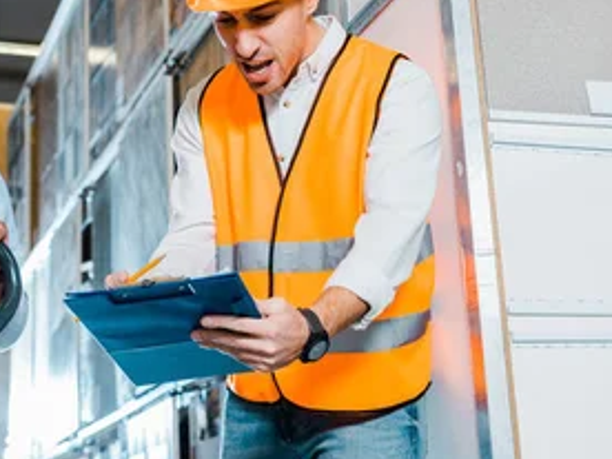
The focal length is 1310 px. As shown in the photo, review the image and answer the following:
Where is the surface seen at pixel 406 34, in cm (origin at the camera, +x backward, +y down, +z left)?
(-364, -54, -28)

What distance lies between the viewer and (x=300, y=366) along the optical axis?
243 cm

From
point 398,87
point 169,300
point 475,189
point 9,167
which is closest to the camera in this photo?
point 169,300

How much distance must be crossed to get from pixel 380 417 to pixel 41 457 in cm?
663

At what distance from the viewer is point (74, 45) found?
27.7 ft

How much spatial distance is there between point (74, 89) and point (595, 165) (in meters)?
5.48

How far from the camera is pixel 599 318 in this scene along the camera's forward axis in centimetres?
330

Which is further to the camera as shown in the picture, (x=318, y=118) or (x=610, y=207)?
(x=610, y=207)

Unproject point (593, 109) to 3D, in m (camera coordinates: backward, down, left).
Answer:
(-3.44, -0.31, -0.75)

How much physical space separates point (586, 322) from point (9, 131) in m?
8.68

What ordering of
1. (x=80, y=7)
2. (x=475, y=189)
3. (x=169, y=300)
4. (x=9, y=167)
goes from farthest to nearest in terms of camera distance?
(x=9, y=167) > (x=80, y=7) > (x=475, y=189) > (x=169, y=300)

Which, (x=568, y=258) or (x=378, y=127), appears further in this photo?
(x=568, y=258)

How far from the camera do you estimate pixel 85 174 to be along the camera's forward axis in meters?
7.71

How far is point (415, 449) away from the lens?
241 centimetres

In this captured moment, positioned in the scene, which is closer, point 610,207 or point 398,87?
point 398,87

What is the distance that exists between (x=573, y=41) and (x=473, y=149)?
465mm

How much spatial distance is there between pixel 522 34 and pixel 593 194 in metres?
0.45

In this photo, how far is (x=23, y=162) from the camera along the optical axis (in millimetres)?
10387

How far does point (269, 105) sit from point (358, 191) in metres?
0.27

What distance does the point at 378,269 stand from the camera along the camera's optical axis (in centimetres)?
227

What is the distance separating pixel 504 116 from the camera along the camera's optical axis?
3.33 m

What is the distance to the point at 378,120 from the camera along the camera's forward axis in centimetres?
246

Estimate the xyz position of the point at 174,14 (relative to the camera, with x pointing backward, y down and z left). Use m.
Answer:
(-5.89, -0.97, 0.60)
